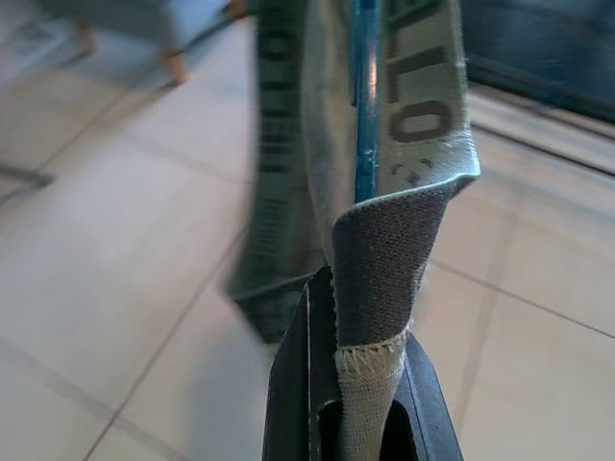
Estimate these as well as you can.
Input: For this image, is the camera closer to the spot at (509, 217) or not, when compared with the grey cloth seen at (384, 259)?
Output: No.
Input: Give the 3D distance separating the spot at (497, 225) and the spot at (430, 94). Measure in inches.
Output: 33.8in.
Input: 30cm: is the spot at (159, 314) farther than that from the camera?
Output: Yes.
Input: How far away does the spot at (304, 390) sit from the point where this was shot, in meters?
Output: 0.065m.
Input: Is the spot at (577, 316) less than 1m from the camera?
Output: Yes.
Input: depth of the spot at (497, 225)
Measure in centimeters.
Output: 84.6cm.
